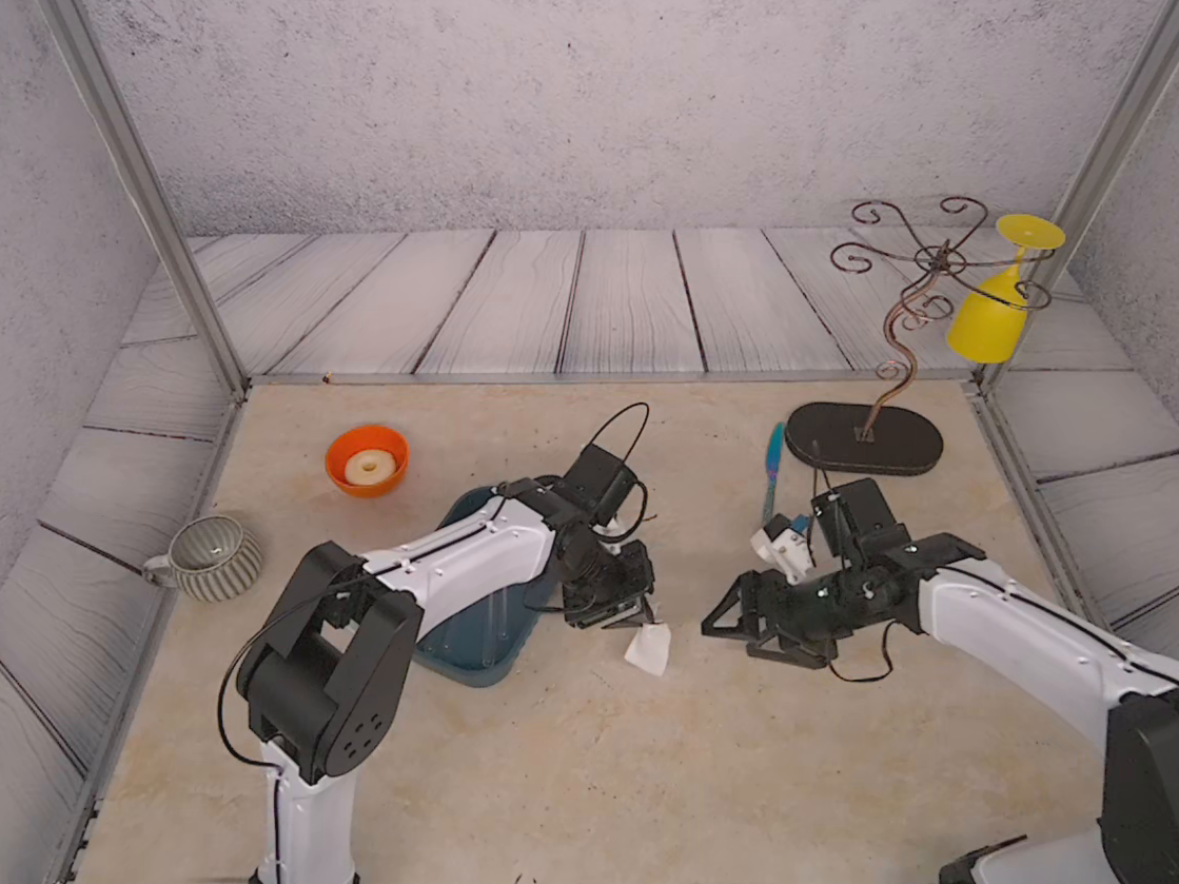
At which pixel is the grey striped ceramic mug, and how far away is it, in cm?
(195, 563), 100.8 cm
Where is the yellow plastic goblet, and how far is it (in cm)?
(988, 325), 98.8 cm
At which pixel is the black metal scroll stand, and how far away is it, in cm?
(883, 439), 112.9 cm
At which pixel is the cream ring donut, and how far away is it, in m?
(364, 467), 1.076 m
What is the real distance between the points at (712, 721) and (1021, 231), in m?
0.668
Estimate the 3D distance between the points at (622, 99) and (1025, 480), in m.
0.789
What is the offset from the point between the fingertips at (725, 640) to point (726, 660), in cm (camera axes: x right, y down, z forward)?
1.9, 4.7, 9.3
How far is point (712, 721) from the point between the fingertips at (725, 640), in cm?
11.2
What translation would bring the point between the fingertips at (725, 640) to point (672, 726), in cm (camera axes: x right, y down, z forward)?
-5.1, 10.6, 3.9
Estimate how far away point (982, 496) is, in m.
1.090
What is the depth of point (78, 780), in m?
0.886
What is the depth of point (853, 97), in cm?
94.3
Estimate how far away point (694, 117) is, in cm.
96.7
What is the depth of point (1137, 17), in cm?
87.5
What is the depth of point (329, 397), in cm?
123.2
